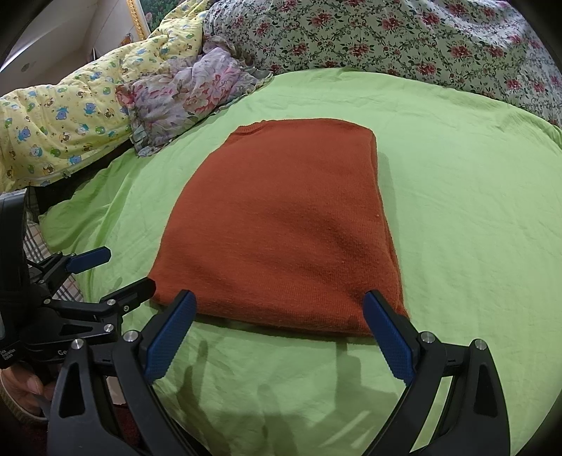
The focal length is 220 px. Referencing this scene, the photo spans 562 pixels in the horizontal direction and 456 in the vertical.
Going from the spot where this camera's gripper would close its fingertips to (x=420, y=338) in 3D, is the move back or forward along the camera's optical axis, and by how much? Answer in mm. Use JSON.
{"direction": "back", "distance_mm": 63}

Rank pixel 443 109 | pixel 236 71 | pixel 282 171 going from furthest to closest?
pixel 236 71 > pixel 443 109 > pixel 282 171

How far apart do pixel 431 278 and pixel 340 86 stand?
46.6 cm

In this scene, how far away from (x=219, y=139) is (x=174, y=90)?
24.9 cm

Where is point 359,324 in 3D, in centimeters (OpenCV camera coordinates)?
(5.3, 5.9, 12.6)

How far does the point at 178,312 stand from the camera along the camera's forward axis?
90 mm

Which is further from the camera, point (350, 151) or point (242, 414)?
point (350, 151)

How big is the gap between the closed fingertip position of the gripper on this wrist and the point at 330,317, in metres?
0.037

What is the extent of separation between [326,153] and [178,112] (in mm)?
461

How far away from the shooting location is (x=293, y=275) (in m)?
0.152

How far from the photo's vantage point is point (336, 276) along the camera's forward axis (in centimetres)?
14.5

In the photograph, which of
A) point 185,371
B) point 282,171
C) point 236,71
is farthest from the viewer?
point 236,71

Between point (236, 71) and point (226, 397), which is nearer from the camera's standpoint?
point (226, 397)

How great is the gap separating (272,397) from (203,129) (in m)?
0.547

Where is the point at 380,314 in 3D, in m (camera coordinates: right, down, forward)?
(0.048, 0.038, 0.090)

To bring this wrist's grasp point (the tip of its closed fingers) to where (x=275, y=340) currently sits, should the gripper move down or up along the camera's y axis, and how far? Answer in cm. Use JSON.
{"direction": "down", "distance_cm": 4.5}

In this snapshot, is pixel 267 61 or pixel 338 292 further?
pixel 267 61

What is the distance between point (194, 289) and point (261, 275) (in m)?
0.058

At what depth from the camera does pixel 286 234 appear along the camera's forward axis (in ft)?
0.557

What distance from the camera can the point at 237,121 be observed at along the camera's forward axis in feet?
1.437

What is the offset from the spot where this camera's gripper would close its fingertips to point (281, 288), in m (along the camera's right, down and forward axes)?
(0.001, 0.001, 0.018)

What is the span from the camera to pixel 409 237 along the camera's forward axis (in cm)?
17.4

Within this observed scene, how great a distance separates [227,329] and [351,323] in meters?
0.100

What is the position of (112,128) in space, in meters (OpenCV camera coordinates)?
(-0.406, -0.260, 0.366)

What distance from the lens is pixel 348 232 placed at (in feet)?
0.498

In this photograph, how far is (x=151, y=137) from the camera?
47.7cm

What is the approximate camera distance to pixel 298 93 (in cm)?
43.8
